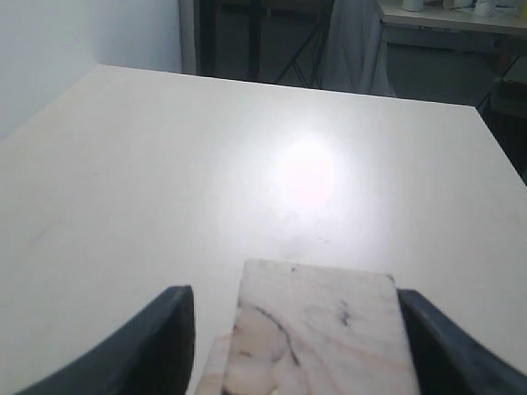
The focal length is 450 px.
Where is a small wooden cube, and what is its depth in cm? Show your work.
Position in the image: (321, 367)
Opposite edges: (229, 350), (409, 350)
Size in the image = 409 - 229 = 180 px
True size ≈ 3.8 cm
Depth = focal length × true size / size in the image = 450 × 3.8 / 180 = 9.5 cm
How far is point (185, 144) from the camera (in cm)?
62.0
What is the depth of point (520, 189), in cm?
61.0
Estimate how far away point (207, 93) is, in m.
0.767
